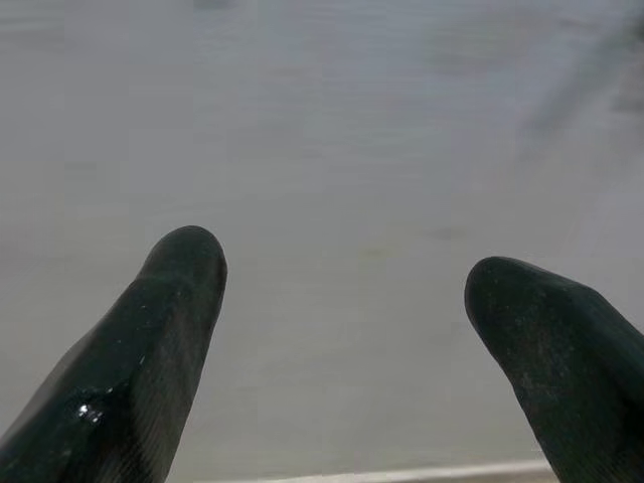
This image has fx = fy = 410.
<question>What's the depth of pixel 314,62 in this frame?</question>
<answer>25.4 cm, roughly.</answer>
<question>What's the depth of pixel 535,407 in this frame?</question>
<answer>7.7 cm, roughly.</answer>
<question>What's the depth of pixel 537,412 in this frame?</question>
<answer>7.7 cm, roughly.</answer>
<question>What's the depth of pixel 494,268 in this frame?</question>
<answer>9.6 cm, roughly.</answer>
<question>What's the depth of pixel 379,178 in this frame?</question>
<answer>31.6 cm, roughly.</answer>
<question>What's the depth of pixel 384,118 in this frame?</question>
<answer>28.3 cm, roughly.</answer>
